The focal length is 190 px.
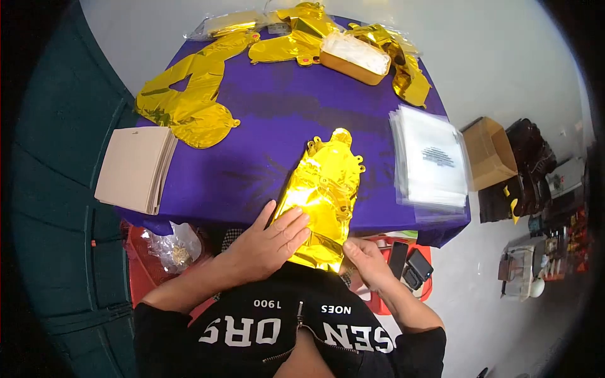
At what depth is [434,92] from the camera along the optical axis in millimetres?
493

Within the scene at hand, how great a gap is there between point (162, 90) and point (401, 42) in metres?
0.809

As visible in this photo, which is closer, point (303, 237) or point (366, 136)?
point (303, 237)

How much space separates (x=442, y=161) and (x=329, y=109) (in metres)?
0.305

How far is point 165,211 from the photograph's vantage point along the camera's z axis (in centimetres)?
35.1

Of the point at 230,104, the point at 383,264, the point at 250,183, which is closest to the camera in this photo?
the point at 383,264

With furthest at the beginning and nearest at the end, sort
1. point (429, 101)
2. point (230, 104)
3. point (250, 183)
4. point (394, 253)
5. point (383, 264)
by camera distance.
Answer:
point (394, 253)
point (429, 101)
point (230, 104)
point (250, 183)
point (383, 264)

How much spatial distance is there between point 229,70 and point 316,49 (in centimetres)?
25.0

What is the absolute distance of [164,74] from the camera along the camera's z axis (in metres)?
0.382

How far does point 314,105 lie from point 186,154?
0.296 metres

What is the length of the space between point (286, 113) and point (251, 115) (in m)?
0.074

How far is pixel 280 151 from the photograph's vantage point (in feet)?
1.175

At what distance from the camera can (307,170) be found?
13.35 inches

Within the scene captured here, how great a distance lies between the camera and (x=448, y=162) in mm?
391

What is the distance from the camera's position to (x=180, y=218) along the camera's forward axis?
0.360 meters

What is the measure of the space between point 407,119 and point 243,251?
1.466 ft

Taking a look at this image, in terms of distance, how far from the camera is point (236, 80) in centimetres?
40.0

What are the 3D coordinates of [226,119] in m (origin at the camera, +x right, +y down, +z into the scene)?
(-0.168, -0.145, 0.366)

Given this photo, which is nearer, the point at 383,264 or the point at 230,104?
the point at 383,264

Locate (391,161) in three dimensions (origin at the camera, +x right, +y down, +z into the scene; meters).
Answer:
(0.188, -0.058, 0.392)

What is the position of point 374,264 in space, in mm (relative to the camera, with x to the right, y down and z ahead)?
(112, 125, 286)

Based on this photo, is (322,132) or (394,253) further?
(394,253)

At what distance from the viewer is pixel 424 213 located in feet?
1.209
